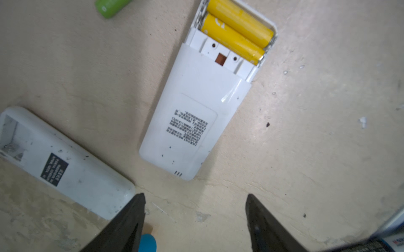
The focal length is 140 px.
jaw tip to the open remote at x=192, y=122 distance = 0.052 m
